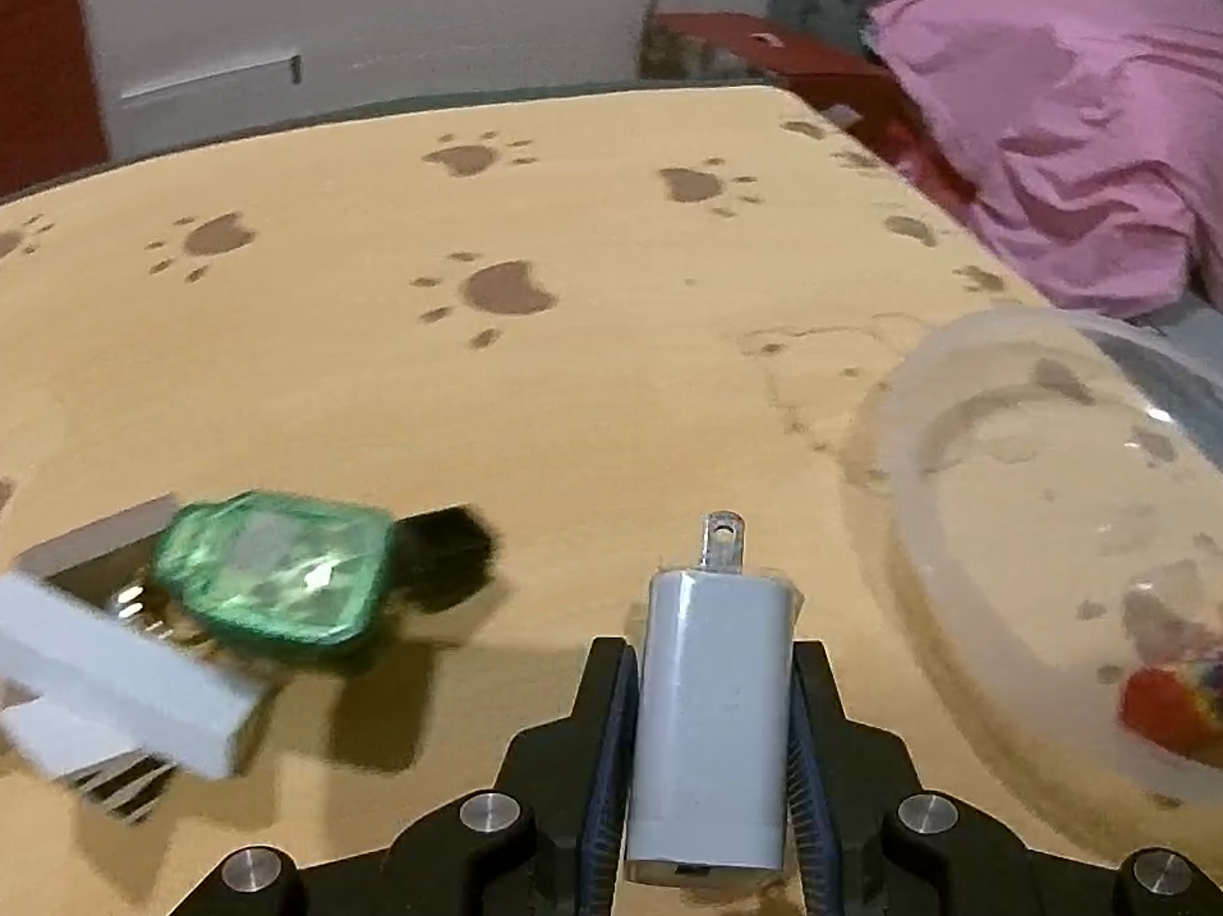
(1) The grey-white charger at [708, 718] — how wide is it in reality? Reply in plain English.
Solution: Measured across, the grey-white charger at [708, 718] comes to 2.1 centimeters.
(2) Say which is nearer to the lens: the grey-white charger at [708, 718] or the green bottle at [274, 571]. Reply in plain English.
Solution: Between the grey-white charger at [708, 718] and the green bottle at [274, 571], the one closer to the camera is the grey-white charger.
